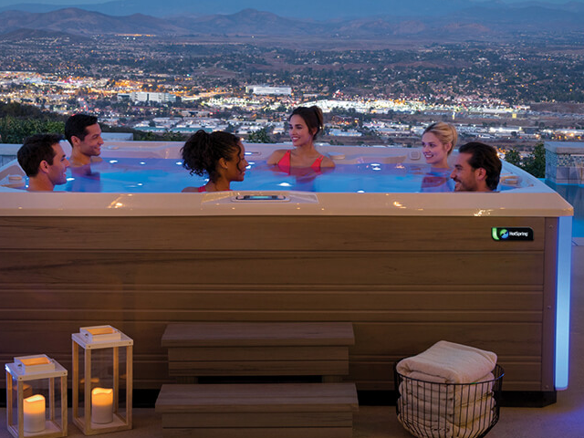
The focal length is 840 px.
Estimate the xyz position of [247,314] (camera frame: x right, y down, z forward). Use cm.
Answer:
(-12, 26, 230)

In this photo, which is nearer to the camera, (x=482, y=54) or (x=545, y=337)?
(x=545, y=337)

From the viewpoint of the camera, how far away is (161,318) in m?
2.29

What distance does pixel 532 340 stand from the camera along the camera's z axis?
232cm

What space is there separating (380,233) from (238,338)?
1.57 ft

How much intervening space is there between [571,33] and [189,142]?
6.79 m

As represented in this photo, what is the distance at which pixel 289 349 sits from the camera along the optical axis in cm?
218

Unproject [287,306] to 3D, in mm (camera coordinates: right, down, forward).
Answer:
(-11, 240, 2303)

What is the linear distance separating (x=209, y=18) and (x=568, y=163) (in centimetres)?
455

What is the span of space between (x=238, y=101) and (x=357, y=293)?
552 cm

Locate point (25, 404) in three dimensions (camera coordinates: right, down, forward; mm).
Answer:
(-667, 464, 2072)

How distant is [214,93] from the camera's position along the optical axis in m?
7.92

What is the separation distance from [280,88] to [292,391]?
239 inches

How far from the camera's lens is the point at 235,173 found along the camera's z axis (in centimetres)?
278

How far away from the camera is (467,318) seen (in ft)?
7.61

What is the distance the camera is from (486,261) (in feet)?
7.51

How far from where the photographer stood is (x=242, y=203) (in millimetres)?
2257

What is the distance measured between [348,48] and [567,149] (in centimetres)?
307

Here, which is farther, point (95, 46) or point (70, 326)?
point (95, 46)

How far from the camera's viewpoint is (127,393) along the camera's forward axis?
85.0 inches
